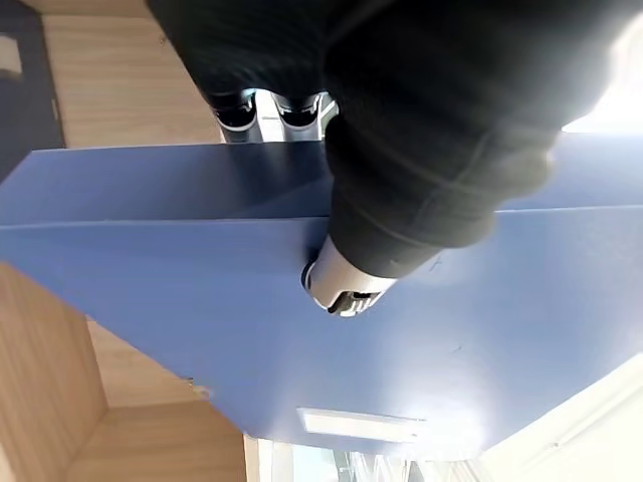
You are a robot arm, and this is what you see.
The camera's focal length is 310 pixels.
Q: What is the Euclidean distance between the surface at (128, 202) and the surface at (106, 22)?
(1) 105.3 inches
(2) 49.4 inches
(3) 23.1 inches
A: (3) 23.1 inches
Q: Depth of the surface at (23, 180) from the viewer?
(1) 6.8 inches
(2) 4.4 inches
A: (2) 4.4 inches
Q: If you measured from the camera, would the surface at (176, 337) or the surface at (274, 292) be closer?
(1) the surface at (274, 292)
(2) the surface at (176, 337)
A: (1) the surface at (274, 292)
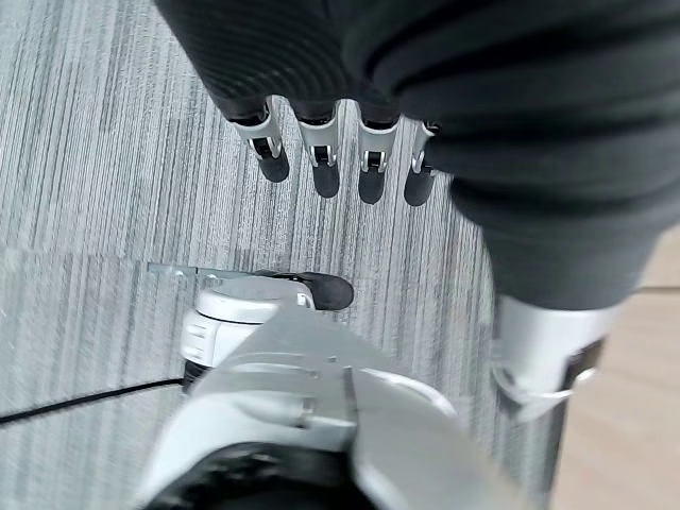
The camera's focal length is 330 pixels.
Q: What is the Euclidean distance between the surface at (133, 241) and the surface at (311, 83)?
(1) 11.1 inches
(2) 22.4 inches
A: (2) 22.4 inches
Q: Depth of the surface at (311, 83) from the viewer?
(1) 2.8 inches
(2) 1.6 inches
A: (1) 2.8 inches
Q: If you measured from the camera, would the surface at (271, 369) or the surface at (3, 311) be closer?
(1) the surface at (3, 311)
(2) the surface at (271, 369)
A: (2) the surface at (271, 369)
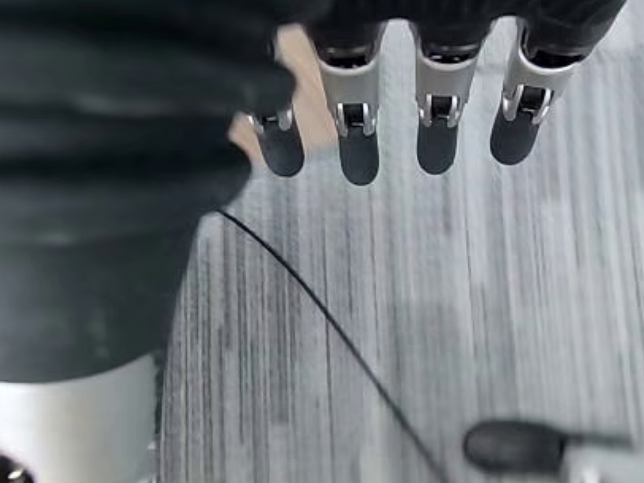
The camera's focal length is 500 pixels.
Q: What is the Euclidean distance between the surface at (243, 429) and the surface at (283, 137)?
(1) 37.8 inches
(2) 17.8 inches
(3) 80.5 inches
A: (2) 17.8 inches
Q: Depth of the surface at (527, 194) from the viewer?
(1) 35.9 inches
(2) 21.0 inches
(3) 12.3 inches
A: (2) 21.0 inches
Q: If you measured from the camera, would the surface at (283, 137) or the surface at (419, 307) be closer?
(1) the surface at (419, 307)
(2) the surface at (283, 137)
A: (2) the surface at (283, 137)
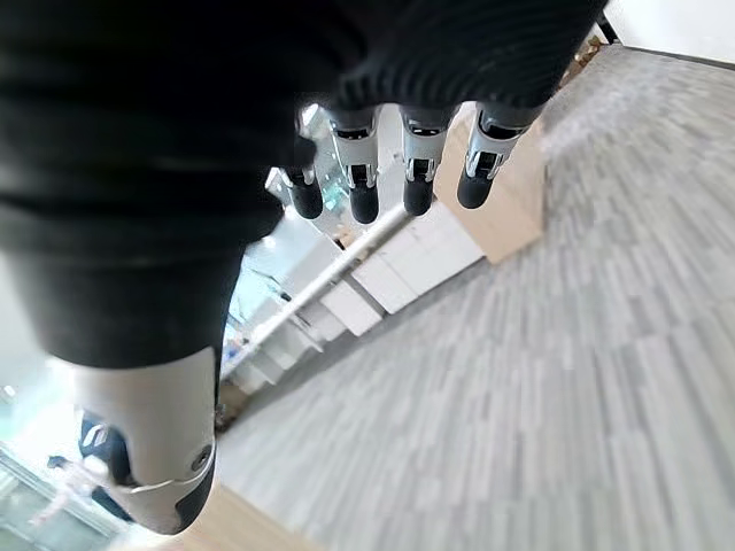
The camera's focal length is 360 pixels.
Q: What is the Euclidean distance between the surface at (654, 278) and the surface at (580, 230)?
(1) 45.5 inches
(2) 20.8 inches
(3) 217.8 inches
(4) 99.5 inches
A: (2) 20.8 inches
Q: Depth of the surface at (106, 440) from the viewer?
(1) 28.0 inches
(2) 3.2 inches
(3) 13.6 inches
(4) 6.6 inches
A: (2) 3.2 inches
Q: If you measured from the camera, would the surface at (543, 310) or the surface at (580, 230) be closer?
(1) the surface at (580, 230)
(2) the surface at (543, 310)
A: (2) the surface at (543, 310)
